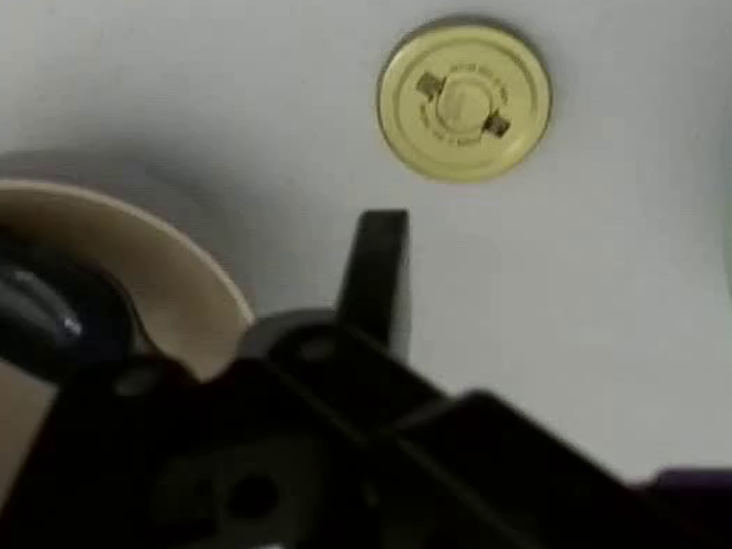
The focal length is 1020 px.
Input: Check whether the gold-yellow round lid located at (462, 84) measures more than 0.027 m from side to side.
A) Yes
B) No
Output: A)
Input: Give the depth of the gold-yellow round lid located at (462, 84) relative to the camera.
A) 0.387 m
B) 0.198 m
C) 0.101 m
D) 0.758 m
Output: A)
